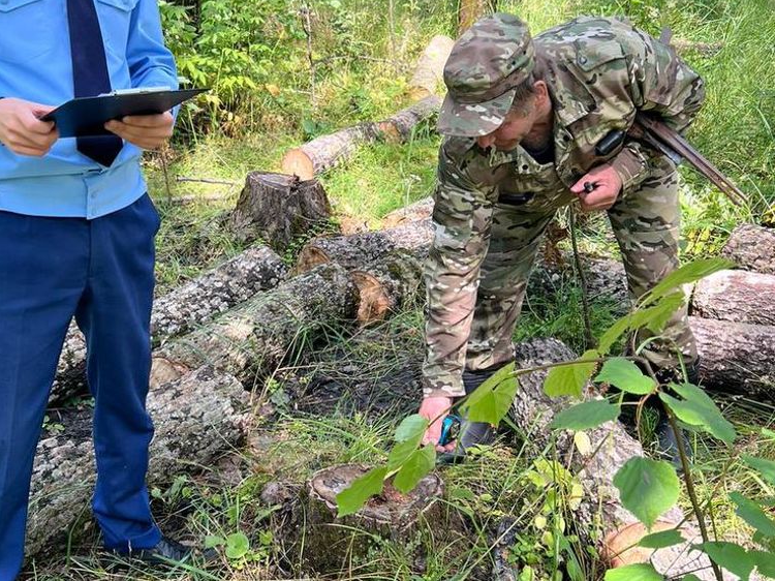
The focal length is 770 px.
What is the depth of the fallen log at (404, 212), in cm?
491.4
